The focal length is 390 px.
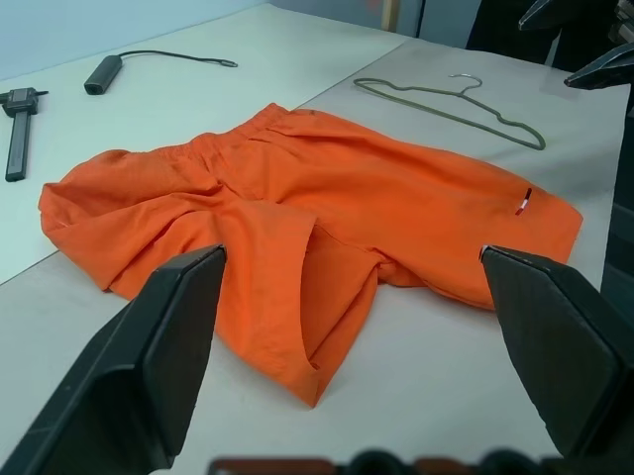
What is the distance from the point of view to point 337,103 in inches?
21.52

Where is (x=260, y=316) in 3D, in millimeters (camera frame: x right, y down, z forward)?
(-32, 45, 229)

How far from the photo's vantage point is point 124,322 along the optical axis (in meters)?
0.07

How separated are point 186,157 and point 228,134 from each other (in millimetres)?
78

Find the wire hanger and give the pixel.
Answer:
[446,104]

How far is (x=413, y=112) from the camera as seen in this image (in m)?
0.53

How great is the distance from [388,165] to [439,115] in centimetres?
19.7

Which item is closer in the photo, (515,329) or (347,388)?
(515,329)

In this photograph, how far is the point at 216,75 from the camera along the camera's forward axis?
0.60m

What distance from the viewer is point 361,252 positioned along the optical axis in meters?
0.30

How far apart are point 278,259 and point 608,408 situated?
0.642 ft

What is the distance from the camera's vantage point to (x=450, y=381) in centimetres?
23.7

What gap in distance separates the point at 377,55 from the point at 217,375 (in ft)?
2.12

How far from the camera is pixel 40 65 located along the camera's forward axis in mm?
576

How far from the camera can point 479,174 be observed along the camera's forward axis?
36.9 centimetres

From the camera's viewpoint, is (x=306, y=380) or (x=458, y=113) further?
(x=458, y=113)

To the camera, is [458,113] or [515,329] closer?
[515,329]

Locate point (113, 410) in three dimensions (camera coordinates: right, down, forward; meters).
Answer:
(-0.031, 0.027, 0.060)
